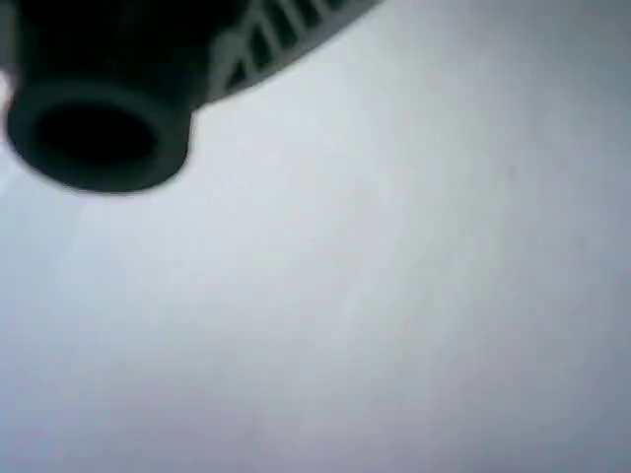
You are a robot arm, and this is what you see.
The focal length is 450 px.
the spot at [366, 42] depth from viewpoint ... 19.8 cm
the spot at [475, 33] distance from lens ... 20.0 cm
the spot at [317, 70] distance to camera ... 19.9 cm
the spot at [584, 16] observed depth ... 20.0 cm
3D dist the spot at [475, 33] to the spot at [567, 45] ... 4.3 cm
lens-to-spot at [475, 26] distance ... 19.9 cm
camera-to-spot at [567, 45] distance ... 20.2 cm
